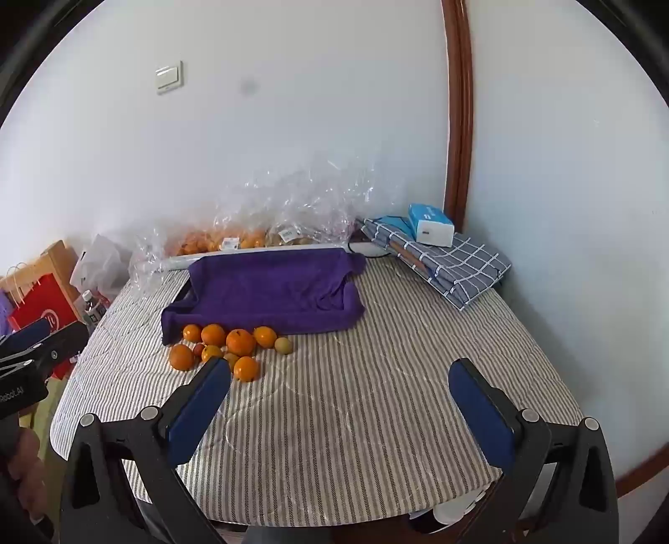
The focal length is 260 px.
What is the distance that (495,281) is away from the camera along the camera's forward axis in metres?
0.470

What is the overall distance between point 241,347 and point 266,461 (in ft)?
0.547

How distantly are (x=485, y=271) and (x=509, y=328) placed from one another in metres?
0.146

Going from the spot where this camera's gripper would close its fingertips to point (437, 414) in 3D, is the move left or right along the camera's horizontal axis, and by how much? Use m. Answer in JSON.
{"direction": "right", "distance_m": 0.123}

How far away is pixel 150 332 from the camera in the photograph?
1.297 ft

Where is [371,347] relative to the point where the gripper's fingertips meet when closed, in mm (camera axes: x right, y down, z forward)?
(48, 58, 244)

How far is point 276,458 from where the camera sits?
0.237 metres

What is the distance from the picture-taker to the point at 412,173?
0.675 meters

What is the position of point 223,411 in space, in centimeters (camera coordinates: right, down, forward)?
(-15.1, 16.6, 28.4)

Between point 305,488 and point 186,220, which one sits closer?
point 305,488

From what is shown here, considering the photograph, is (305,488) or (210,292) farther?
(210,292)

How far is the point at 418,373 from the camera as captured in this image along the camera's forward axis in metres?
0.329

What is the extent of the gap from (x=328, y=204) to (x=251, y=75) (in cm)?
42.0

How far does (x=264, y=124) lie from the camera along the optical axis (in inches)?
21.85

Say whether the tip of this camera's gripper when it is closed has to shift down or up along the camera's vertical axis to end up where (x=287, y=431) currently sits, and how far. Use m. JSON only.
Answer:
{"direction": "down", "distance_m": 0.138}

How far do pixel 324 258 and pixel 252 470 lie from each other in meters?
0.421

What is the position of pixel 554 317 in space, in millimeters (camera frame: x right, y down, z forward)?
(437, 67, 384)

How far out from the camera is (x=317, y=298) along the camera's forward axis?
1.488 feet

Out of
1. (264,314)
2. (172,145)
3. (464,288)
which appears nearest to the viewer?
(264,314)

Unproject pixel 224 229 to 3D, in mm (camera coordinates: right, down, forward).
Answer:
(-309, -148, 636)

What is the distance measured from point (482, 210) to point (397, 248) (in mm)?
314

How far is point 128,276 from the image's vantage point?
0.629 meters

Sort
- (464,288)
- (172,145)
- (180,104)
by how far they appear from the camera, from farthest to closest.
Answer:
(172,145) > (180,104) > (464,288)

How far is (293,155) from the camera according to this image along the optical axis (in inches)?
24.03

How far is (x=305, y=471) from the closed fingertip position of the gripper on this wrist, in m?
0.199

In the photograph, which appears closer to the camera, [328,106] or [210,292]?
[210,292]

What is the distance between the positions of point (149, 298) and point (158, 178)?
0.365m
